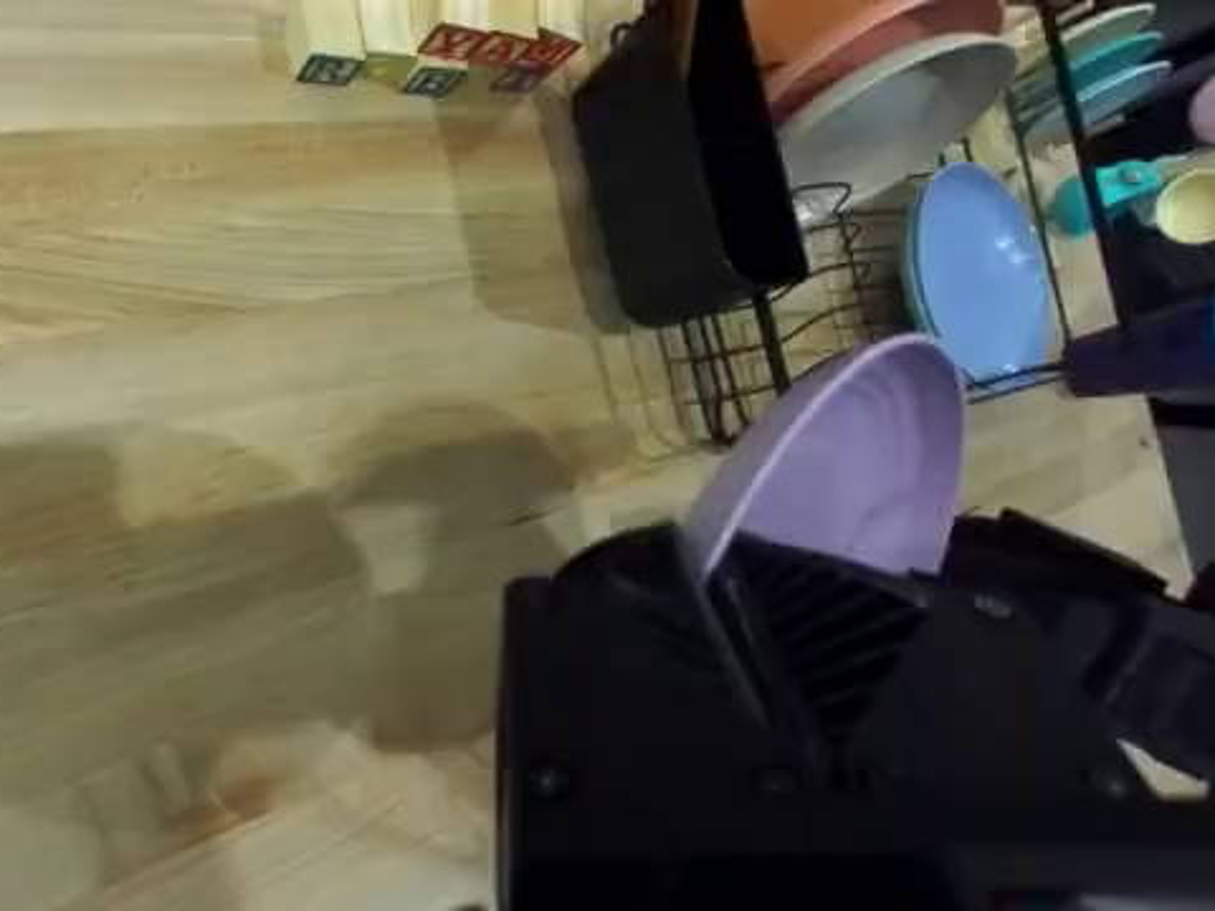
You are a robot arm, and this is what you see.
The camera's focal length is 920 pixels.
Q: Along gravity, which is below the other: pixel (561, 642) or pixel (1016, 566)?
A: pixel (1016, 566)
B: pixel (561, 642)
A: A
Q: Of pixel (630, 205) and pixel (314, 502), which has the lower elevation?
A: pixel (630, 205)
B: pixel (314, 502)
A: B
